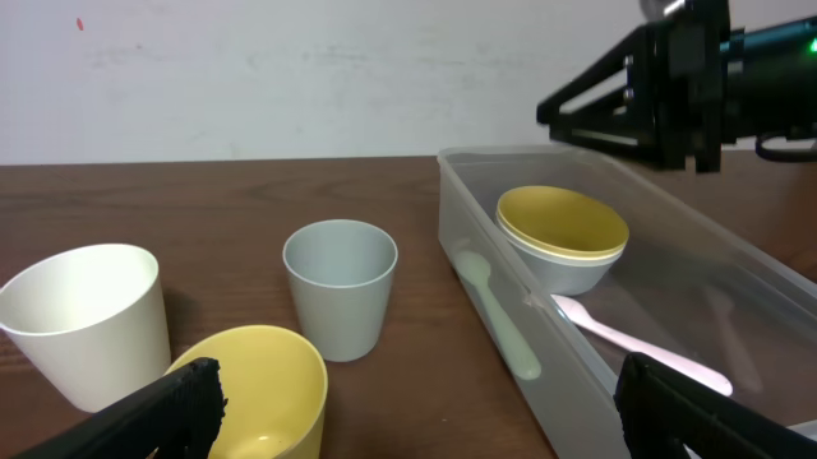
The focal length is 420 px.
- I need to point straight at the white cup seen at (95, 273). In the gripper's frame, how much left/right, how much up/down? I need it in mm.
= left by 205, down by 70
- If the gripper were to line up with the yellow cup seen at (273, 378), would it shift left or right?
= left
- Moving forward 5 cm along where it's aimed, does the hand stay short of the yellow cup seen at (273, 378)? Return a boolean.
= True
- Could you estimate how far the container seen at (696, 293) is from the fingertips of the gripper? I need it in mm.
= 331
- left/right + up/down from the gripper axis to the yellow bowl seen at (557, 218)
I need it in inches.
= right by 5.8, down by 4.0
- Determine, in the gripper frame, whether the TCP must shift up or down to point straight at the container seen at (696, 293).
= down
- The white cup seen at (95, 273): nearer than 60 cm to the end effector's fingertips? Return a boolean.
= True
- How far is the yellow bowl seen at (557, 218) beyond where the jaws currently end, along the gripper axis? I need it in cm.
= 31.3
